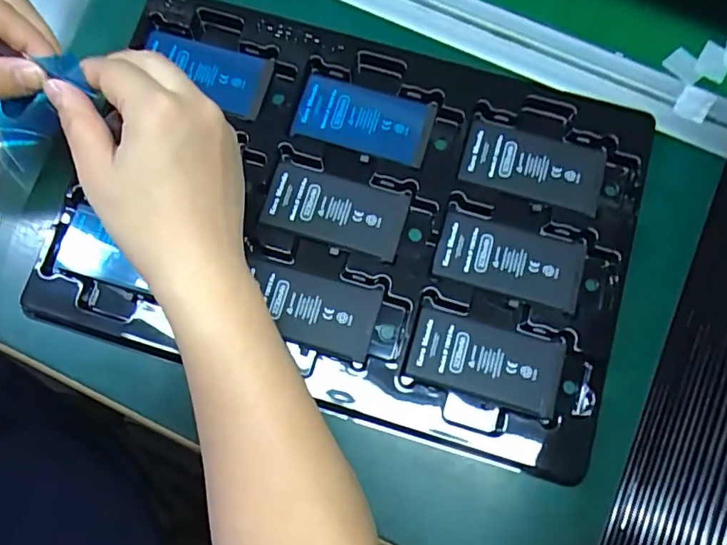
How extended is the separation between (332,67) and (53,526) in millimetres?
299

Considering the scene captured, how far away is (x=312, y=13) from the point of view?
395 millimetres

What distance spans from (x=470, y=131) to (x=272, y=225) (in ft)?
0.444

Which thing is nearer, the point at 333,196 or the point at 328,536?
the point at 328,536

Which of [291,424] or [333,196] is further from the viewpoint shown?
[333,196]

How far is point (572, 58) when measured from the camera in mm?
371

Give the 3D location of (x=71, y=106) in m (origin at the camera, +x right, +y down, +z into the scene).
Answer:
(-0.143, -0.081, 0.261)

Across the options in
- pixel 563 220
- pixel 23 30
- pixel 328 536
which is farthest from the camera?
pixel 563 220

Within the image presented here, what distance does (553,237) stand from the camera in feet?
1.102

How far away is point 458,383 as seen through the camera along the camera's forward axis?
31.3cm

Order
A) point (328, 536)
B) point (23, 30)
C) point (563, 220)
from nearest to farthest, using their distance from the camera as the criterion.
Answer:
point (328, 536) < point (23, 30) < point (563, 220)

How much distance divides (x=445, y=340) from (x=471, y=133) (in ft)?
0.426

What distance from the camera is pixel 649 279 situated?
33.1cm

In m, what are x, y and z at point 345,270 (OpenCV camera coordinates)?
(-0.011, -0.001, 0.322)

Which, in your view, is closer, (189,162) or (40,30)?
(189,162)

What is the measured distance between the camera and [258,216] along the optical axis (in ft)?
1.078

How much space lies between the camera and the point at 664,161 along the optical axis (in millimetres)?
356

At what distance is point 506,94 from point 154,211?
0.743 ft

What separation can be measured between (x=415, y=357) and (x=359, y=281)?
5.5cm

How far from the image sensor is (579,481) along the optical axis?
0.304 m

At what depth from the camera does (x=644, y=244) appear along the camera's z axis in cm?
33.5

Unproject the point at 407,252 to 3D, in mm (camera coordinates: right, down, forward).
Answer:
(26, -12, 331)

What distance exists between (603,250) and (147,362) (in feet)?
0.904
